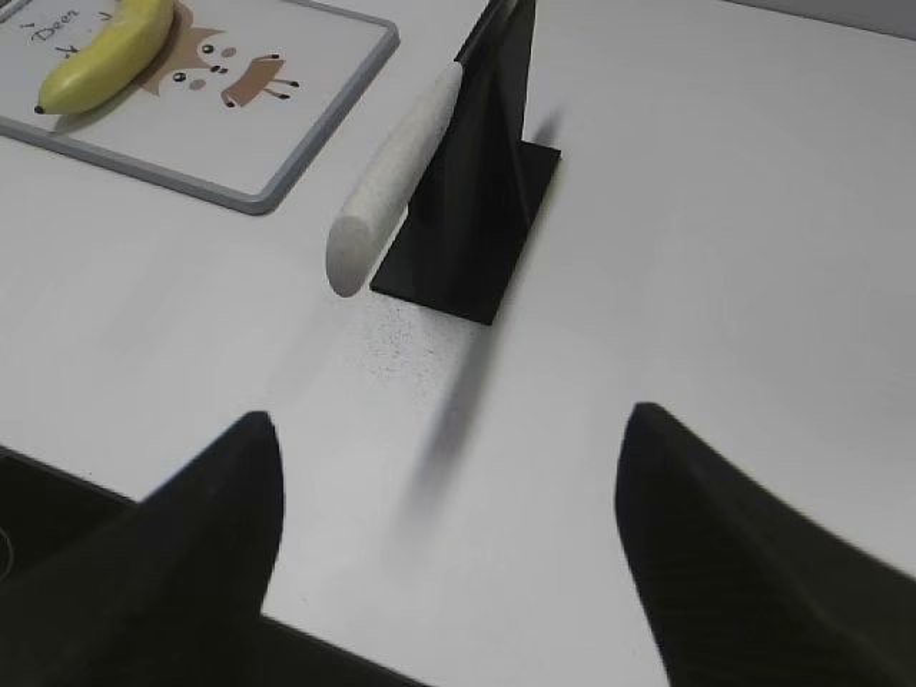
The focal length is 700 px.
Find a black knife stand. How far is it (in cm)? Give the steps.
Pixel: (450, 261)
Edges: (432, 307), (530, 49)
Apparent size = sqrt((530 - 432)^2 + (307 - 49)^2) = 276 px
True size ≈ 16.9 cm
Distance from the camera = focal length * true size / apparent size = 700 * 16.9 / 276 = 42.9 cm
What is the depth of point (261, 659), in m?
0.312
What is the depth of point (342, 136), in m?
0.502
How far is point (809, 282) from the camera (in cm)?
42.6
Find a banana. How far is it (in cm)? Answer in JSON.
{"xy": [100, 70], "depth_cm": 49.2}
